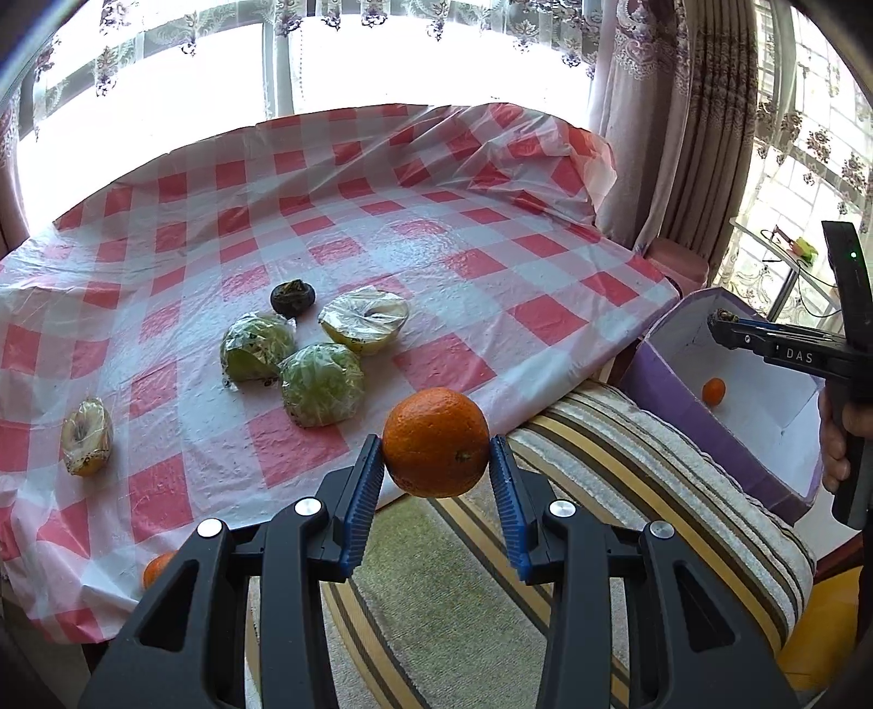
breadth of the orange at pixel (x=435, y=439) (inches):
1.4
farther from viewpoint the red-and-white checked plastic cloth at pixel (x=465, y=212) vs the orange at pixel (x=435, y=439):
red-and-white checked plastic cloth
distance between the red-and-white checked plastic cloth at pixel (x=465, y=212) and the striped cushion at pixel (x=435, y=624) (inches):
19.6
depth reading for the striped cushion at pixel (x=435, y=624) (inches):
4.1
